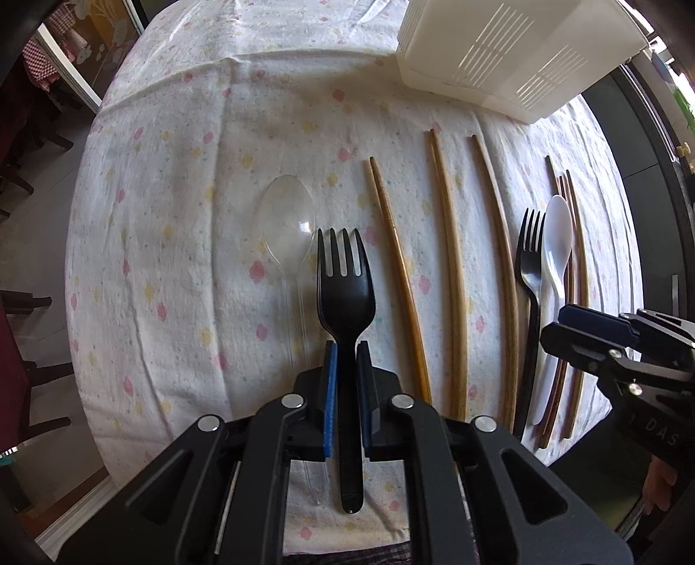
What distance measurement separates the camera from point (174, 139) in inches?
4.95

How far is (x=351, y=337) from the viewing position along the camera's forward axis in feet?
0.391

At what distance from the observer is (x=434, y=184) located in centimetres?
14.4

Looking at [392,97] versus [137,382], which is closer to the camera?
[137,382]

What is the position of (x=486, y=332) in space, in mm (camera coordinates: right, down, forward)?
(84, 28, 141)

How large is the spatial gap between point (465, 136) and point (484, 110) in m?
0.043

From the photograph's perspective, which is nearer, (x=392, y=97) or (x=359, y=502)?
(x=359, y=502)

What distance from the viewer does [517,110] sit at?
0.148 metres

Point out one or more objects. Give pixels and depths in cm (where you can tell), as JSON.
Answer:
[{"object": "floral white cloth", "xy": [196, 174], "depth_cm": 12.6}, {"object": "black plastic fork", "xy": [345, 287], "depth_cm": 12.2}, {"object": "clear plastic spoon", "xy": [285, 217]}]

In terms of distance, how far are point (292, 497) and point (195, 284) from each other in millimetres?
134

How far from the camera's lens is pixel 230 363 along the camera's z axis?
12.2 cm

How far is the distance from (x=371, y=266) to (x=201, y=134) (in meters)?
0.131

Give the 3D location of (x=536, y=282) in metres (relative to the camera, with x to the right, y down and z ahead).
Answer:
(0.129, -0.002, 0.146)

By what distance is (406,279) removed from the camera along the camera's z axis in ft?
0.440

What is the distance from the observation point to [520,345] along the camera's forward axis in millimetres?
144

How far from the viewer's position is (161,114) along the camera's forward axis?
12.5cm

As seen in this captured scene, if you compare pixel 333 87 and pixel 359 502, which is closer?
pixel 359 502
